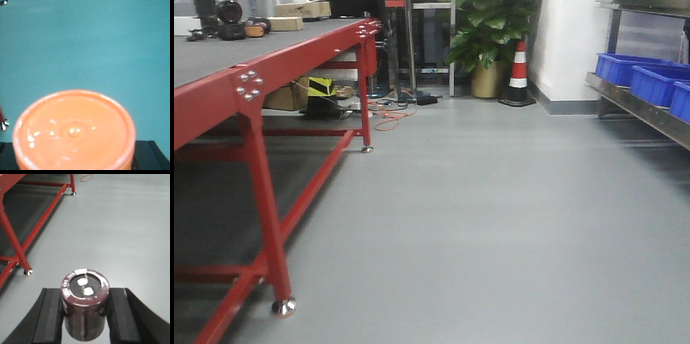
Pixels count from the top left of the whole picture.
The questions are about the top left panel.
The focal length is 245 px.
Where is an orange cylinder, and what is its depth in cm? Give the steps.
Location: (74, 139)
Opposite edges: (15, 153), (133, 153)
Apparent span = 133 − 15 = 118 px
Physical span ≈ 4.8 cm
Distance from the camera = focal length × physical span ÷ apparent span = 245 × 4.8 ÷ 118 = 10.0 cm
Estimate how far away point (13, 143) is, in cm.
10.6
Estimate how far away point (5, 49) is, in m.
1.766
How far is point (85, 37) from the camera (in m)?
1.865
